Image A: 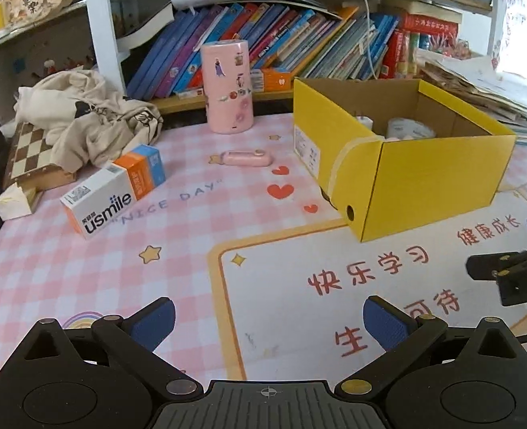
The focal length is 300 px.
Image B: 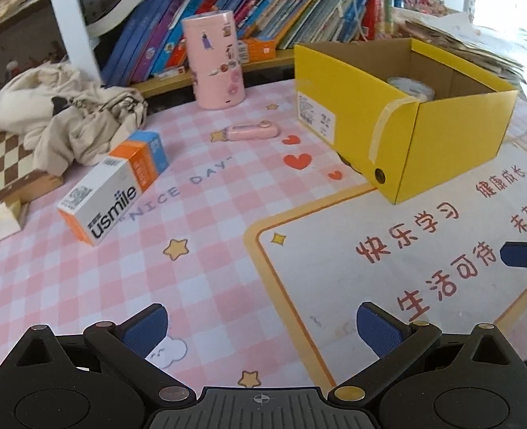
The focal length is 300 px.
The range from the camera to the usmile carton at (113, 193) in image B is 300 mm.
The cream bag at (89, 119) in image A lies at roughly 423 mm from the camera.
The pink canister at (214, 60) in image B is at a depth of 421 mm.
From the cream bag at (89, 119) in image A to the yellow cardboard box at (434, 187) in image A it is 510 mm.
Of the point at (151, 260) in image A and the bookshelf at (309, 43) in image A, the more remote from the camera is the bookshelf at (309, 43) in image A.
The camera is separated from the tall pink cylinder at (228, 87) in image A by 468 mm.
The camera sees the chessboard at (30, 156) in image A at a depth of 400 mm.
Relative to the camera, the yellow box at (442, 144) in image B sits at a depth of 260 mm.
